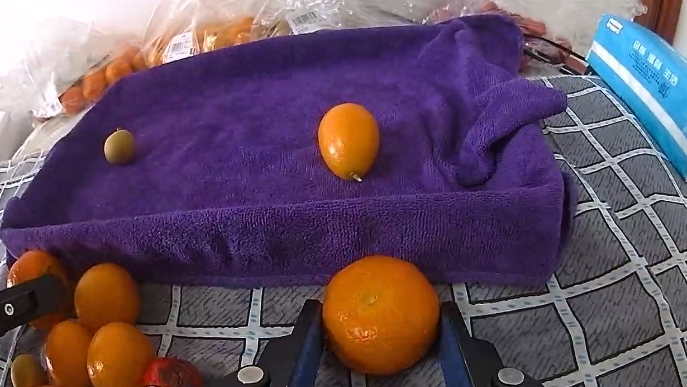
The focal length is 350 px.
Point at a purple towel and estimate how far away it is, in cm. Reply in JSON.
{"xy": [273, 189], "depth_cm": 17.3}
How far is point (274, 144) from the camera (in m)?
0.198
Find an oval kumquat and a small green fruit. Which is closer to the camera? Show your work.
Oval kumquat: pixel (349, 141), depth ≈ 16.3 cm
Small green fruit: pixel (118, 147), depth ≈ 18.8 cm
Comparison: 16.3 < 18.8
Answer: oval kumquat
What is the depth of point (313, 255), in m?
0.128
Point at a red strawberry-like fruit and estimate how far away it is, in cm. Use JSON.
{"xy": [173, 373], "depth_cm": 9.7}
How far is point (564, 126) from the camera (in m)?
0.207
